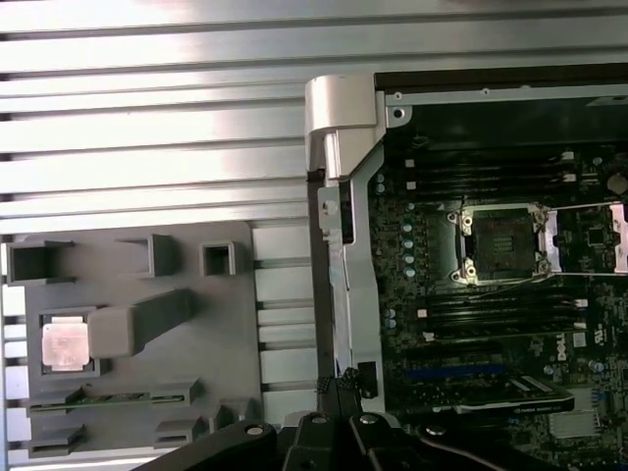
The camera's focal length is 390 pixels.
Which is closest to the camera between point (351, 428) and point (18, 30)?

point (351, 428)

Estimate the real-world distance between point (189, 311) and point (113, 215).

0.121 metres

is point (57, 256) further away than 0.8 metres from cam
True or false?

false

